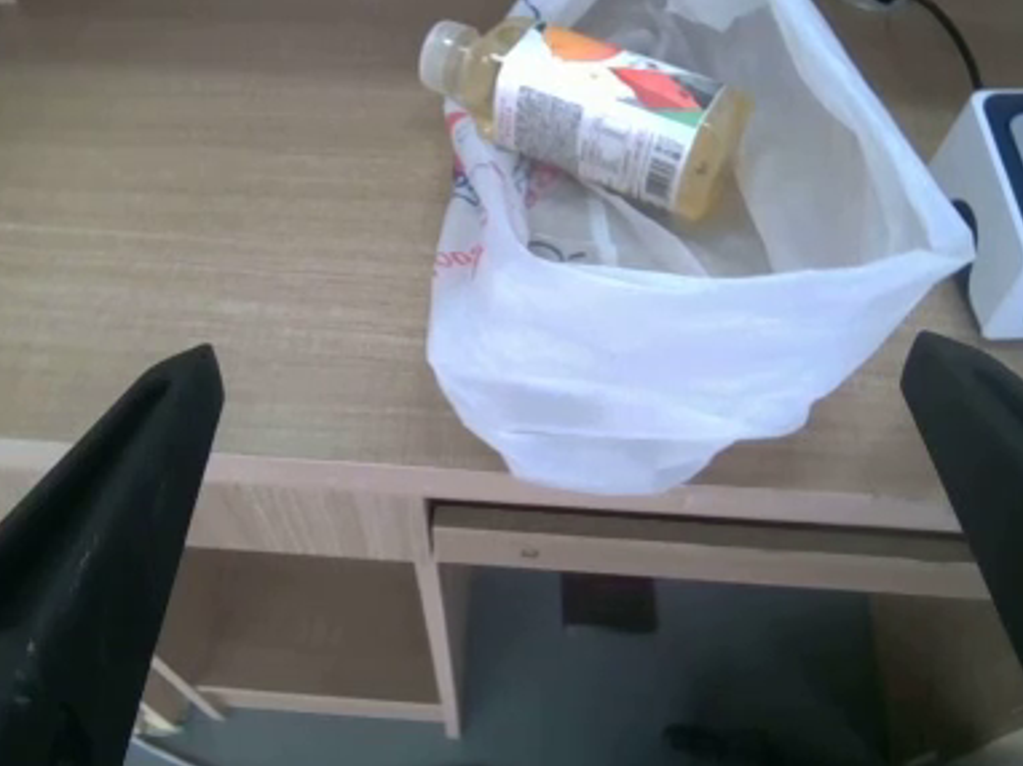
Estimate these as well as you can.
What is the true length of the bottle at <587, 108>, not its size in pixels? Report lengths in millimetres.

170 millimetres

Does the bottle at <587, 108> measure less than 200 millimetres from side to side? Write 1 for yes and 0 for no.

1

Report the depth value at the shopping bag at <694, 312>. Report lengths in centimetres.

29 centimetres

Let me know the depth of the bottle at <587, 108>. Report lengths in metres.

0.42 metres

